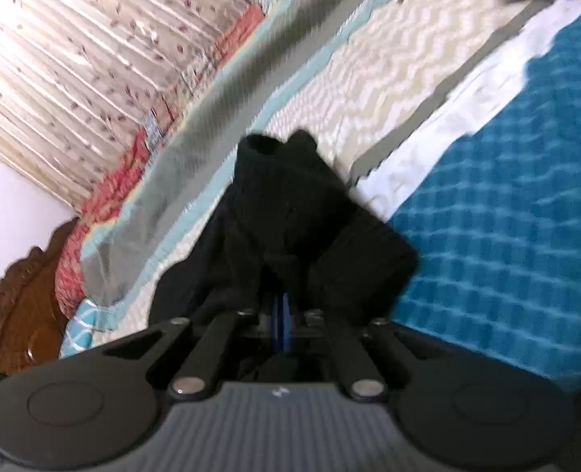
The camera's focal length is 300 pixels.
does the surface at [205, 55] exceed 160cm in distance from the camera
Return JSON. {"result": false}
What's the z-distance of the surface at [187, 35] from the camera (centimetres)? Return JSON. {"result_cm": 105.5}
From where this photo was taken, how far away is the surface at [432, 226] (centimetres)? Return JSON. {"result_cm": 13.6}
how much behind the surface at [274, 125] is the surface at [84, 144]
Answer in centimetres. Return JSON. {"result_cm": 83.1}
I need to know: is the surface at [199, 127] over 100cm from the camera? Return JSON. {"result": false}
How far away from the viewer does the surface at [141, 131] sit (centimetres)? Return JSON. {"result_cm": 107.8}
